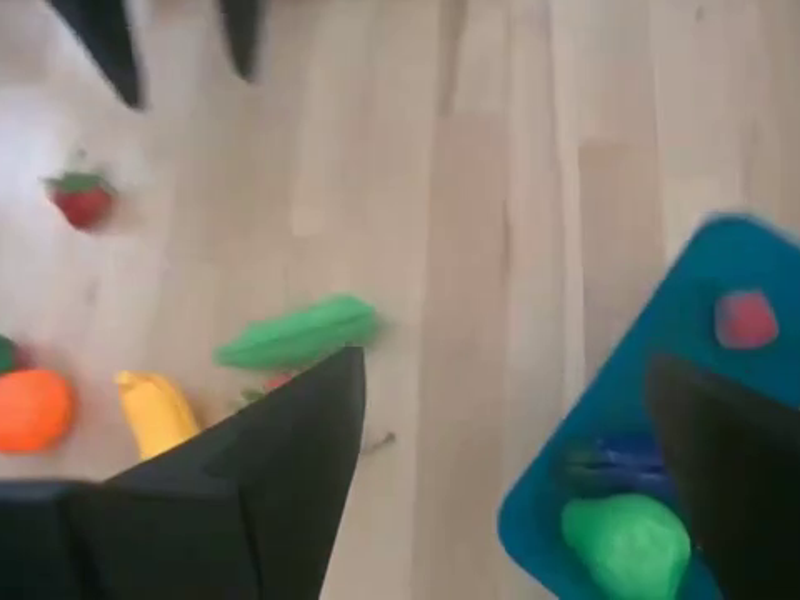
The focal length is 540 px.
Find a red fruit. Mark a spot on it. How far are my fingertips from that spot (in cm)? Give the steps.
Where the fingertips would meet: pixel (503, 390), depth: about 10.9 cm
Red fruit: pixel (82, 194), depth: about 37.5 cm
Ahead = object depth - fingertip depth = 37.5 - 10.9 = 26.6 cm
Right of the fingertips: about -26.8 cm
Down from the fingertips: about -9.1 cm
Straight-line distance = sqrt(ahead^2 + right^2 + down^2) = sqrt(26.6^2 + (-26.8)^2 + (-9.1)^2) = 38.8 cm
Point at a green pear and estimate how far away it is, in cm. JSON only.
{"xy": [624, 532], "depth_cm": 24.5}
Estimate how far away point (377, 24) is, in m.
0.398
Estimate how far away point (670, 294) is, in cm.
30.2
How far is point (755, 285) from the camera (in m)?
0.280
